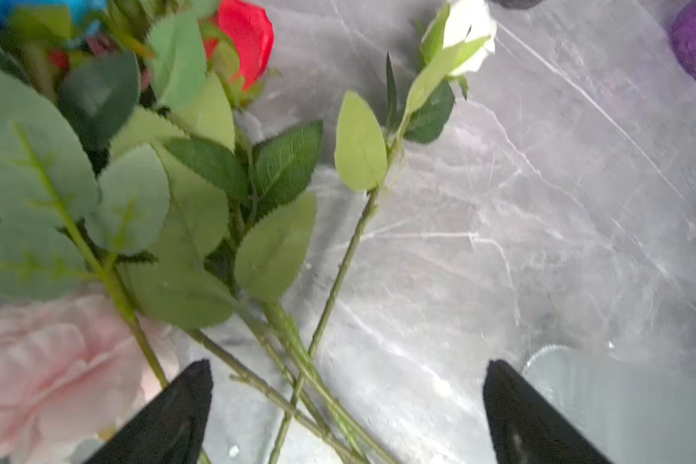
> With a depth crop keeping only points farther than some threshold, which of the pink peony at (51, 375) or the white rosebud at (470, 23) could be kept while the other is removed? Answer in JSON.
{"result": "the white rosebud"}
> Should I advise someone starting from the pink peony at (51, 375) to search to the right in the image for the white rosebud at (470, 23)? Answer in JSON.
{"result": "yes"}
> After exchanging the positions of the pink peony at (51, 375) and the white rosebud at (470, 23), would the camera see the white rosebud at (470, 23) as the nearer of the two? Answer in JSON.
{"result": "yes"}
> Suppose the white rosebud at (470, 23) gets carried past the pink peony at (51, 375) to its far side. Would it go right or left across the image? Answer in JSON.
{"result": "left"}
